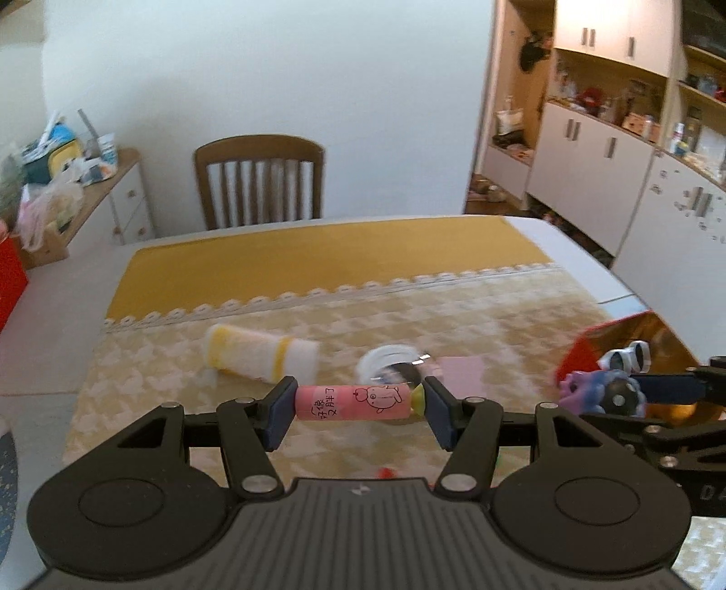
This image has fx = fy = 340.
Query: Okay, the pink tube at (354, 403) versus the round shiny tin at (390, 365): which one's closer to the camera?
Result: the pink tube
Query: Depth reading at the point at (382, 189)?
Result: 126.4 cm
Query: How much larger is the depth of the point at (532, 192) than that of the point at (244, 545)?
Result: 232.1 cm
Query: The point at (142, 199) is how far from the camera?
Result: 93.1 cm
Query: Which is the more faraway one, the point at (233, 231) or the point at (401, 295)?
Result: the point at (233, 231)
